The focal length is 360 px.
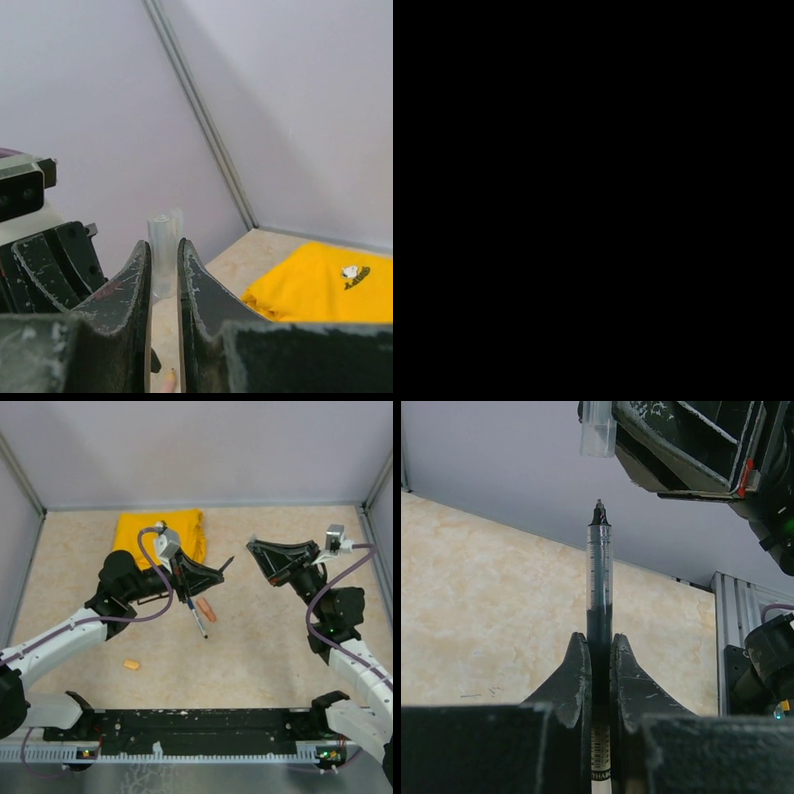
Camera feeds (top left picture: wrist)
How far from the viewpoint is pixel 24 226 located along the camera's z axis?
0.839 ft

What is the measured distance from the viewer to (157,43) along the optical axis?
0.91 metres

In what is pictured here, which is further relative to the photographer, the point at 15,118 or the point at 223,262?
the point at 223,262

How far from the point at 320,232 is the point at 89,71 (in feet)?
2.21

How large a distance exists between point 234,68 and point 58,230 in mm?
666

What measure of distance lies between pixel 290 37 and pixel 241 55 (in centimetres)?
13.9

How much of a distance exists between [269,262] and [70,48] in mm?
678

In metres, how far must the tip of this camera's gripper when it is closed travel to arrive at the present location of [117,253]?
0.76

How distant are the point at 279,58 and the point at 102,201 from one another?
506 mm

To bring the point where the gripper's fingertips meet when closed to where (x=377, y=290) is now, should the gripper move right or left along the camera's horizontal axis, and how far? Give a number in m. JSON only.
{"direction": "right", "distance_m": 0.281}

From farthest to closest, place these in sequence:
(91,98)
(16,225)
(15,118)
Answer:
1. (91,98)
2. (15,118)
3. (16,225)

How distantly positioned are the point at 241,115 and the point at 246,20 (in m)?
0.22

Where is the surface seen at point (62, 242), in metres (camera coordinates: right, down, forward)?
(-0.097, 0.033, 0.250)

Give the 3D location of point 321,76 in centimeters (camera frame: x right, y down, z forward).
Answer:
(22.4, -21.7, 65.1)

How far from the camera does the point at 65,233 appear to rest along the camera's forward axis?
0.833 ft

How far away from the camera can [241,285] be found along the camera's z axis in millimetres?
792

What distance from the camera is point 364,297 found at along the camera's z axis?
53.8 cm

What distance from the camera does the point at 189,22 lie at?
0.85m

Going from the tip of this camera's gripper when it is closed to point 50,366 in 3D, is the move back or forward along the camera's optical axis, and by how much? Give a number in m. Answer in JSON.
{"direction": "back", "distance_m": 0.118}

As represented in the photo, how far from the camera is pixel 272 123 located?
0.80 meters

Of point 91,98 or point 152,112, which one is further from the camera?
point 152,112

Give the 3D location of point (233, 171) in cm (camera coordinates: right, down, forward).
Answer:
(10.4, -7.1, 101.4)

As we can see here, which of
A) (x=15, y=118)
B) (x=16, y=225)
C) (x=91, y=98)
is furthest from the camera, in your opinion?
(x=91, y=98)

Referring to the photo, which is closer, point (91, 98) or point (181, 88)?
point (91, 98)

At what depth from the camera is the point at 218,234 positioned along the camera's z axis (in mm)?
1025

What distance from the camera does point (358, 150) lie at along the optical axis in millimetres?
668

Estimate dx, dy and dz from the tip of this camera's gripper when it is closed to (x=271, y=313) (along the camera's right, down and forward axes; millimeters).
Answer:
(137, 175, 452)
